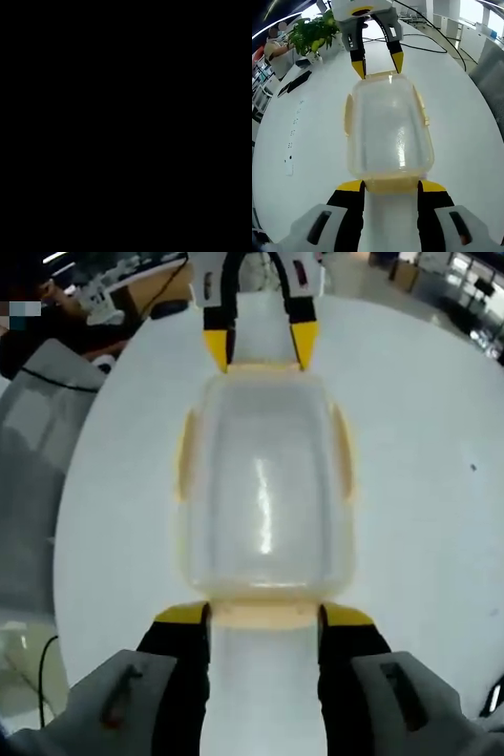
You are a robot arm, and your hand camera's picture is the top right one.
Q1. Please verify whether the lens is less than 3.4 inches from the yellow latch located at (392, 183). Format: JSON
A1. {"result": false}

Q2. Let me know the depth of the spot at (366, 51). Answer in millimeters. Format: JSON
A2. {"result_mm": 417}

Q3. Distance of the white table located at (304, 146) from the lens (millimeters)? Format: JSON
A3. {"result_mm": 250}

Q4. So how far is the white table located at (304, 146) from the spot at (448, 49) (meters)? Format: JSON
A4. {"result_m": 2.864}

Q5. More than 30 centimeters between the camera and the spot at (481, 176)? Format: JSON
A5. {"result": false}

